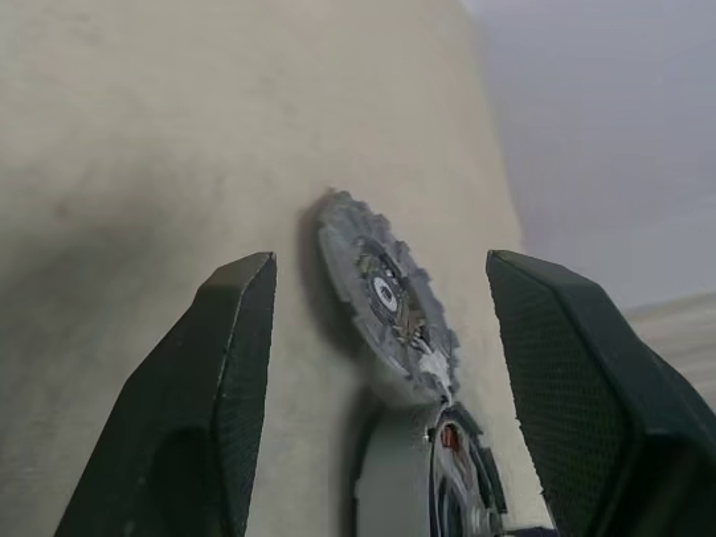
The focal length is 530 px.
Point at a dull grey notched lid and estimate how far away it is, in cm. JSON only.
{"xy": [384, 291], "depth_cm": 18.9}
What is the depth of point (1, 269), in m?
0.089
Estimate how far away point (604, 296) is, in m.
0.077
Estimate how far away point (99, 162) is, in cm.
11.4
